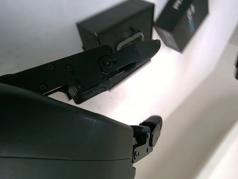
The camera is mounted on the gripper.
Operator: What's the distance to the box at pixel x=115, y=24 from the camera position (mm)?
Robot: 141
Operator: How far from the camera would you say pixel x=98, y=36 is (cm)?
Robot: 13
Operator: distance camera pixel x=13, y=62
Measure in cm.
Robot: 14
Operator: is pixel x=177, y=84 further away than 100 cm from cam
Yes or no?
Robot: No.
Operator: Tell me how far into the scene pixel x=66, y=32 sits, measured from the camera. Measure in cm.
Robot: 15
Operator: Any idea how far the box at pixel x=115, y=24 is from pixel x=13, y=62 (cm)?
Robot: 10
